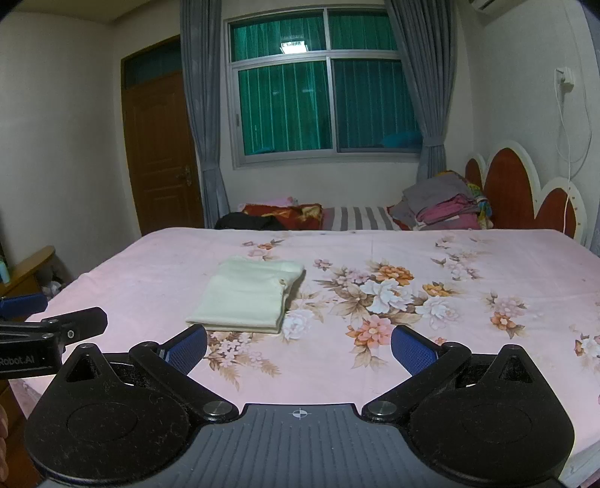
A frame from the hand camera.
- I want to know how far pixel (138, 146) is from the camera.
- Approximately 89.7 in.
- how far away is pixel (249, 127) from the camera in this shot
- 86.6 in, roughly.
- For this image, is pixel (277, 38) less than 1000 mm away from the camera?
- No.
